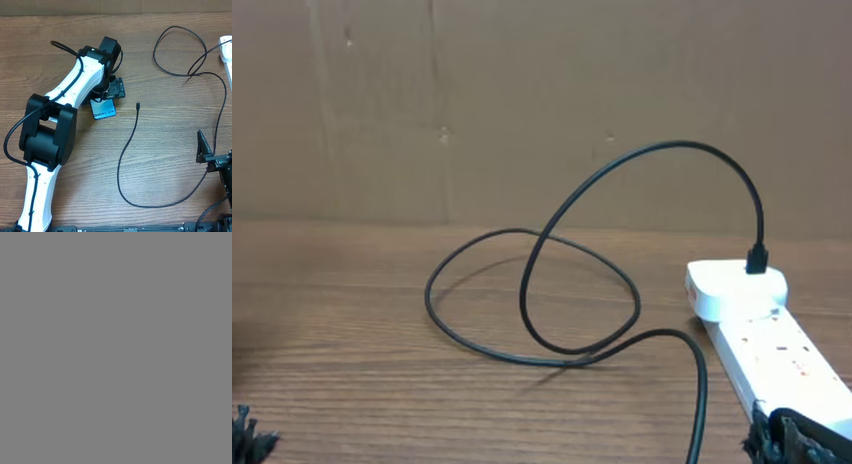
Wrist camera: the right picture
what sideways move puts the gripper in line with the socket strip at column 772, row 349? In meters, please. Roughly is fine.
right 0.18 meters
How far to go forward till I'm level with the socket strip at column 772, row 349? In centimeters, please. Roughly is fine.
23 centimeters
